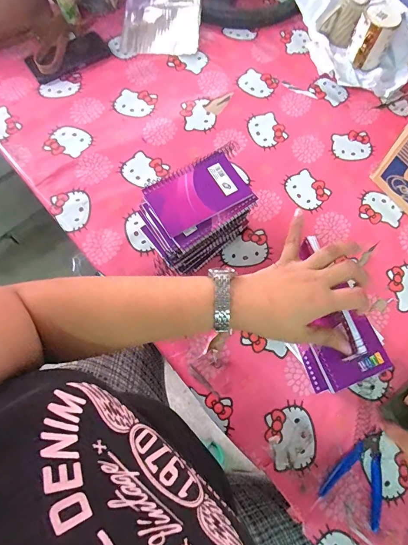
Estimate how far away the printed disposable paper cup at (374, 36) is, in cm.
72.8
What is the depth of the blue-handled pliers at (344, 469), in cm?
48.7
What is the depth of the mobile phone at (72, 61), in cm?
74.3
